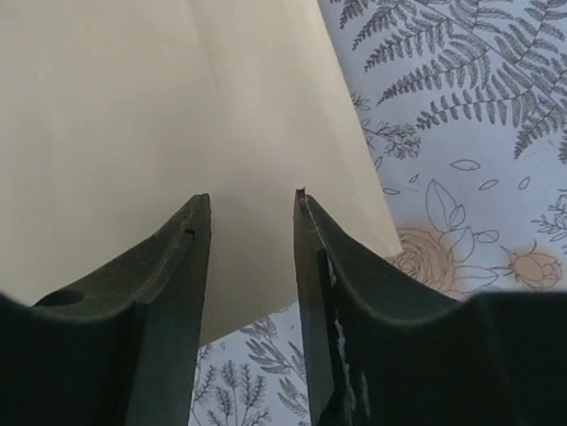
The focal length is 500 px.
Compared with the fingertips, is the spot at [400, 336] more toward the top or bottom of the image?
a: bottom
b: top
a
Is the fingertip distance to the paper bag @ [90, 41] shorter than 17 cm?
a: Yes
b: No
a
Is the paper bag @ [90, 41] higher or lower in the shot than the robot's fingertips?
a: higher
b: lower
a
